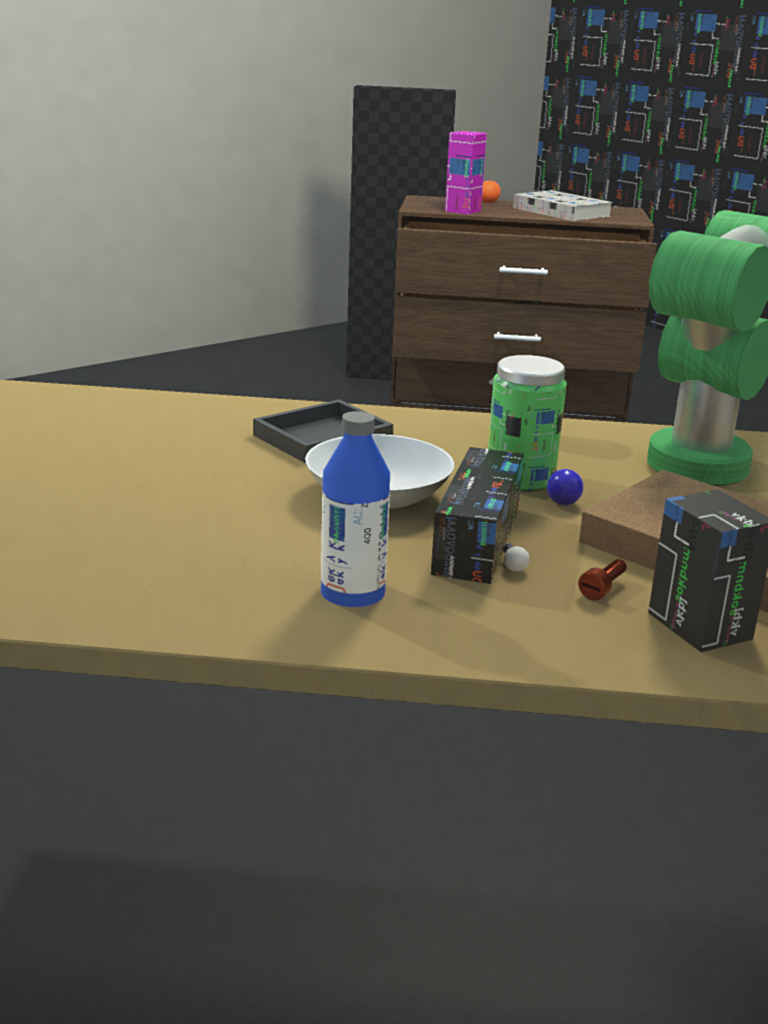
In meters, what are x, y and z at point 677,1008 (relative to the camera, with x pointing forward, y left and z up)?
(1.633, -0.428, -0.724)

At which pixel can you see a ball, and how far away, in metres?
(565, 487), 1.299 metres

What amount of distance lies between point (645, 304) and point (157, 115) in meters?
2.274

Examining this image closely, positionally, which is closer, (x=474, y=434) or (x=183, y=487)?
(x=183, y=487)

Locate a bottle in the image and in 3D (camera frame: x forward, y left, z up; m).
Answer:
(355,517), at (1.043, 0.027, -0.005)

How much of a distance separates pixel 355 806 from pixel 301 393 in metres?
2.315

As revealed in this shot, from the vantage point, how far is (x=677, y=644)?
3.422 feet

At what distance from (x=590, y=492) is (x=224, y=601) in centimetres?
50.5

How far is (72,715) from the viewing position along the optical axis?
223.2 centimetres

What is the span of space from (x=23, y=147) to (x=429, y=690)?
3461 mm

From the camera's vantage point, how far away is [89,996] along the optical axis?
1612 mm

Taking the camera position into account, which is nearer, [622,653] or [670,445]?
[622,653]

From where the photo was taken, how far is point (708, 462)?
1382 millimetres

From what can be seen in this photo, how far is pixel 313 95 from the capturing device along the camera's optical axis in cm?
453.5

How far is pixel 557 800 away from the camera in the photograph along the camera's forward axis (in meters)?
2.052

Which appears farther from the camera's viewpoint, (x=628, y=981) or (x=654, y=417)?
(x=654, y=417)

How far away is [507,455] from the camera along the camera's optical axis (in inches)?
50.00

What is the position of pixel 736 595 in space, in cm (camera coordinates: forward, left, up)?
(102.0, -32.1, -7.6)

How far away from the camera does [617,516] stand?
47.67 inches
